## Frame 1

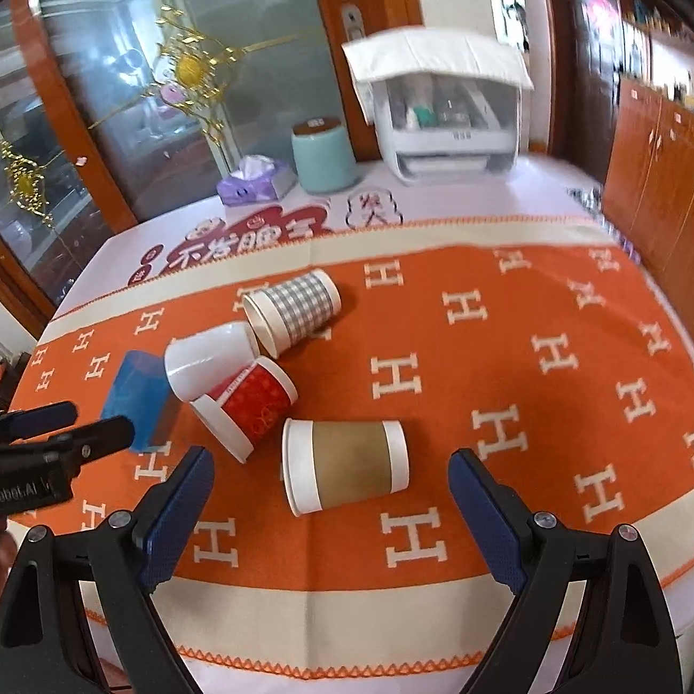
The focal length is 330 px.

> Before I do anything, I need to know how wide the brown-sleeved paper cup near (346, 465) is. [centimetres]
Approx. 6.1 cm.
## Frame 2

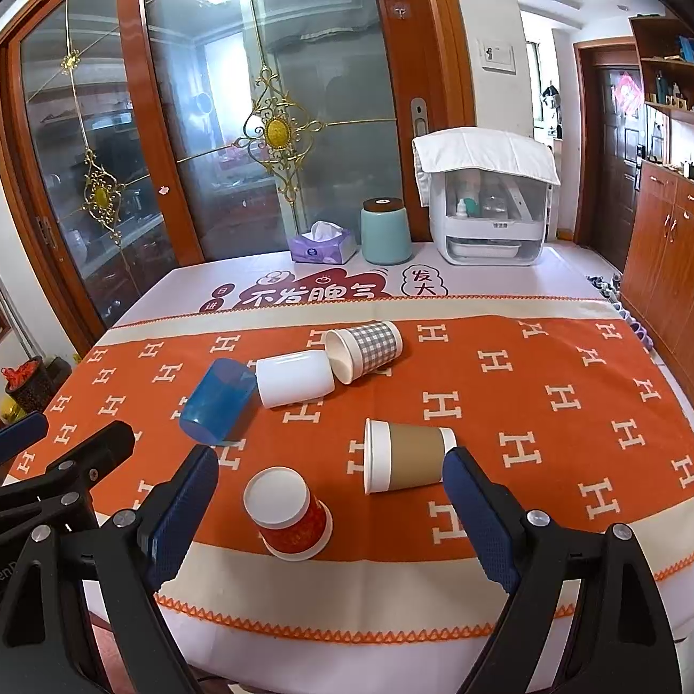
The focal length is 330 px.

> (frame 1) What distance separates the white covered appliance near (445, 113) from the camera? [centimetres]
Approx. 41.4 cm.
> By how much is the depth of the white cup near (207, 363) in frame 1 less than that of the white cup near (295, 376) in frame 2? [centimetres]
9.2 cm.
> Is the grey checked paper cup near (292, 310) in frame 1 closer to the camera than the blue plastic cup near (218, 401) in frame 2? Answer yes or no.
Yes.
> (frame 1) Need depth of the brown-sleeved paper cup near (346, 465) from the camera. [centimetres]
Approx. 21.8 cm.
